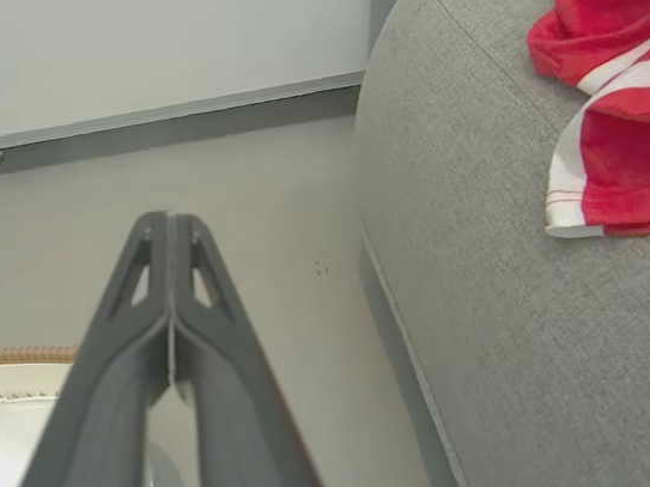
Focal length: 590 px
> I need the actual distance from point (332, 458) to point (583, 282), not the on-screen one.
12.8 inches
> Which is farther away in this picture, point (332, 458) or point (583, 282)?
point (332, 458)
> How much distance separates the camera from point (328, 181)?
30.0 inches
